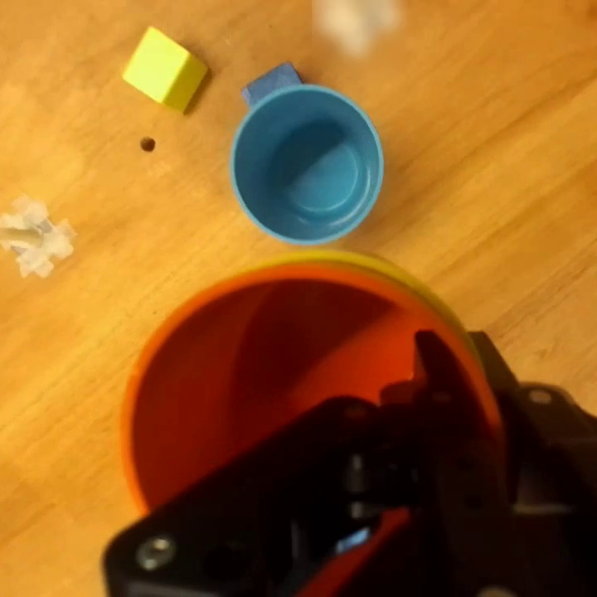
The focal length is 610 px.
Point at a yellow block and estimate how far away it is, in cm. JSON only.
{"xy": [160, 70], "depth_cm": 35.3}
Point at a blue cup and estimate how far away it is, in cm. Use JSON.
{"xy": [308, 165], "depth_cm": 38.5}
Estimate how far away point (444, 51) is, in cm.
37.1
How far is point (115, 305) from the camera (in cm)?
41.0
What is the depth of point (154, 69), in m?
0.35
